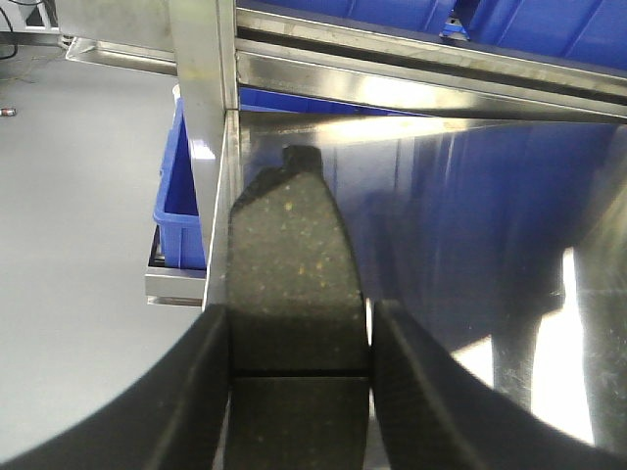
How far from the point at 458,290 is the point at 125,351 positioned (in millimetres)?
994

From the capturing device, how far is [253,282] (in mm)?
110

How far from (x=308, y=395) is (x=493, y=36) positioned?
63.4cm

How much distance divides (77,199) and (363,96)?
3.959ft

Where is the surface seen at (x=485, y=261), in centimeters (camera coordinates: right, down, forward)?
(16.7, 4.4, 44.1)

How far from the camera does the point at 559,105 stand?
60.9 centimetres

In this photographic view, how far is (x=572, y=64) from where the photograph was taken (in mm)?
621

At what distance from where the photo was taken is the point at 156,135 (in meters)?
1.730

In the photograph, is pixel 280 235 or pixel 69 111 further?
pixel 69 111

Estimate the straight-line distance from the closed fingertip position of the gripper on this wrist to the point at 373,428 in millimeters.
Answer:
233

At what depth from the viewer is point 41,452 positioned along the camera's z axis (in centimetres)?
6.1

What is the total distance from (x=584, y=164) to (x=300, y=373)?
55.3 cm

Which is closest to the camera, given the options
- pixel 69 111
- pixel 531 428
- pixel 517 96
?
pixel 531 428

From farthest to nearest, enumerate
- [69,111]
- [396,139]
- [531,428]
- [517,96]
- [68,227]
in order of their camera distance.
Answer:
[69,111], [68,227], [517,96], [396,139], [531,428]

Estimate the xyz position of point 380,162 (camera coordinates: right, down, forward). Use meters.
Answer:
(0.086, -0.056, 0.526)

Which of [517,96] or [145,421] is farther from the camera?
[517,96]

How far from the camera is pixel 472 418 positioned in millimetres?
70

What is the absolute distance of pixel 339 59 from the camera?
0.557 metres

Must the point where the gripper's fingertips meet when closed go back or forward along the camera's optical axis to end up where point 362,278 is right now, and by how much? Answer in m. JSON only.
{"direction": "forward", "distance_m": 0.298}

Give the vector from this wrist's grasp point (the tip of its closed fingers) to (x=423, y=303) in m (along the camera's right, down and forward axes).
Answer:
(0.102, 0.045, 0.285)

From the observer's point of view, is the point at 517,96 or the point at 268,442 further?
the point at 517,96

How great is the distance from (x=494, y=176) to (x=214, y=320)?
48.0cm

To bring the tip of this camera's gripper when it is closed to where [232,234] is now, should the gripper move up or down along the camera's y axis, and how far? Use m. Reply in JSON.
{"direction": "up", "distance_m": 0.025}

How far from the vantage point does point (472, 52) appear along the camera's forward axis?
58.6cm

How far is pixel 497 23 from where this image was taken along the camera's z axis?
614 millimetres

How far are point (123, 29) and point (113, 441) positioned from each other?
1.830ft

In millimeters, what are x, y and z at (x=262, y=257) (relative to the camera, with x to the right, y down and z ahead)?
(-10, 10, 115)
